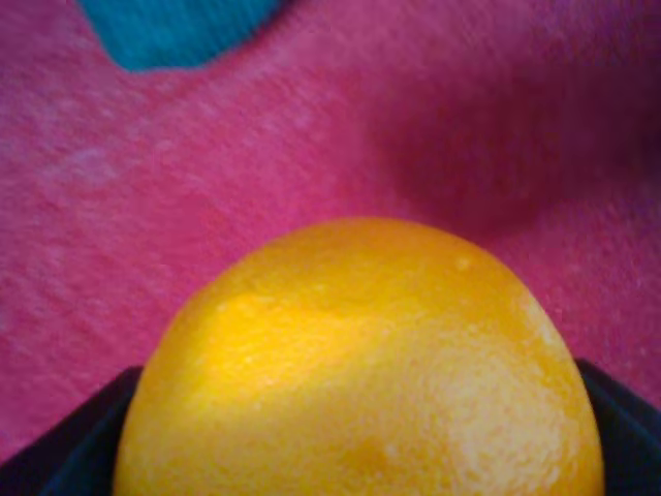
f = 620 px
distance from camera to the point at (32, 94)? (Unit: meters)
0.205 meters
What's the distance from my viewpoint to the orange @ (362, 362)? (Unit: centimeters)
7.7 centimeters
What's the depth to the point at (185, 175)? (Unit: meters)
0.218 meters
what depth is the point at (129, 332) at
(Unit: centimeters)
24.2 centimeters
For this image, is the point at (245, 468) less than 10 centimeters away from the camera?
Yes
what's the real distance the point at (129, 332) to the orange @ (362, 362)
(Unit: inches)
7.3 inches
